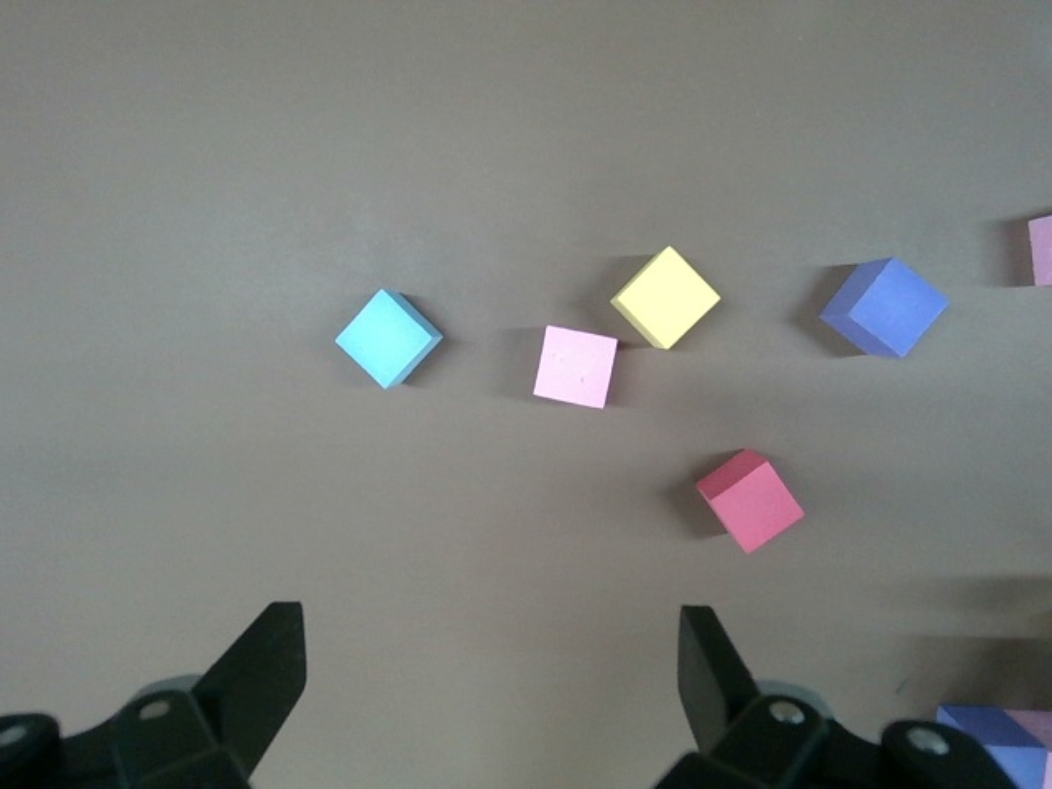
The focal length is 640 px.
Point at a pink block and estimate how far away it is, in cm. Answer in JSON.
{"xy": [576, 369], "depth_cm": 53.3}
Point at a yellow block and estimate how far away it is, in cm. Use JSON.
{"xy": [666, 296], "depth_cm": 52.3}
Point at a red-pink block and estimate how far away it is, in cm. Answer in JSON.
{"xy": [747, 493], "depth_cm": 54.4}
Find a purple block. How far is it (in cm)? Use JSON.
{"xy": [1006, 740], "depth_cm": 57.2}
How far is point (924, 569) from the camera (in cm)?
60.8
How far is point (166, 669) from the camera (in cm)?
64.3
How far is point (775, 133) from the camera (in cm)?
56.5
